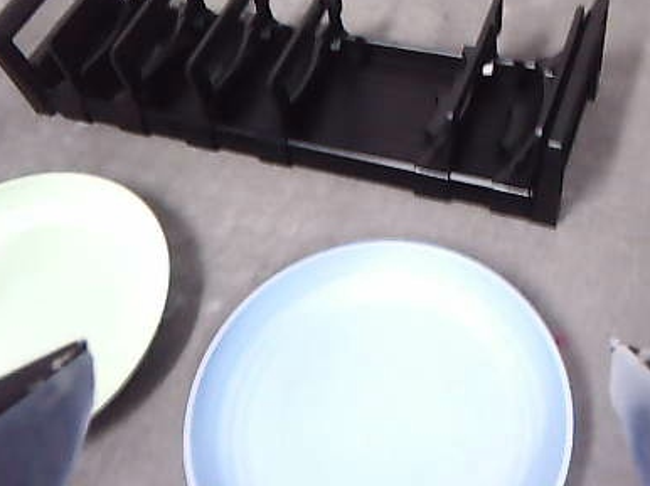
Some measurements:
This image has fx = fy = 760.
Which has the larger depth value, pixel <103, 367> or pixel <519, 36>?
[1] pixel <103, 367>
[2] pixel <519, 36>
[2]
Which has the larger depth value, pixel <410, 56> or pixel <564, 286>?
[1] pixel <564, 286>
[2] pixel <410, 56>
[2]
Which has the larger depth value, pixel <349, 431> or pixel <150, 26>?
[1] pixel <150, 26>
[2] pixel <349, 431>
[1]
